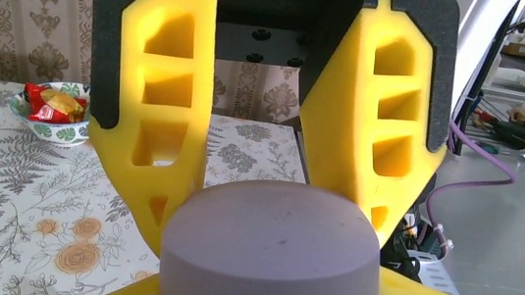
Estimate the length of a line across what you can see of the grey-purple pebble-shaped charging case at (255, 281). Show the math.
Physical size ≈ 3.7 cm
Edges: (159, 281), (378, 281)
Size in the image = 378 - 159 = 219 px
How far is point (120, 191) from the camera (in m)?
0.081
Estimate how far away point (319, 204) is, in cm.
8.0
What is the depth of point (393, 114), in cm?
9.8
